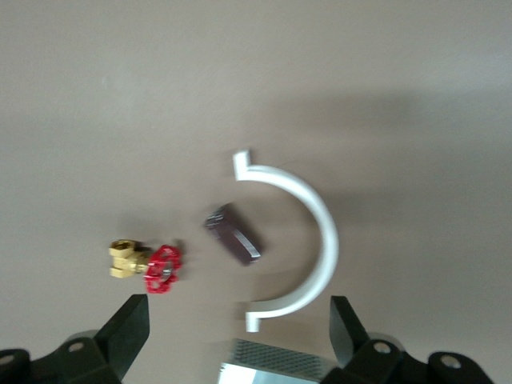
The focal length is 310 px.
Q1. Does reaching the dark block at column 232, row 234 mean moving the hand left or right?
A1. Left.

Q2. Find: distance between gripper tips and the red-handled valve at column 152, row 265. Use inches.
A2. 6.6 in.

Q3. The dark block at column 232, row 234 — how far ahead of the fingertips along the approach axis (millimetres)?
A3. 143 mm.

